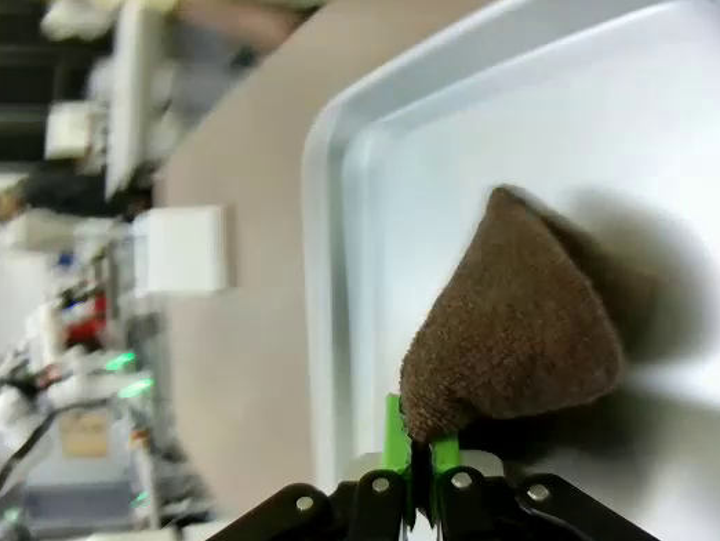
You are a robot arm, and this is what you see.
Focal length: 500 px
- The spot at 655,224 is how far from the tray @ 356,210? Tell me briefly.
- I'd say 21.2 centimetres.
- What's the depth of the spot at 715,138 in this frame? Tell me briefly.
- Its depth is about 14.5 centimetres.
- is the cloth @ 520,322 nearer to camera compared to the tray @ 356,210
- Yes
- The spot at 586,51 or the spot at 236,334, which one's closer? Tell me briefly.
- I'd say the spot at 586,51.
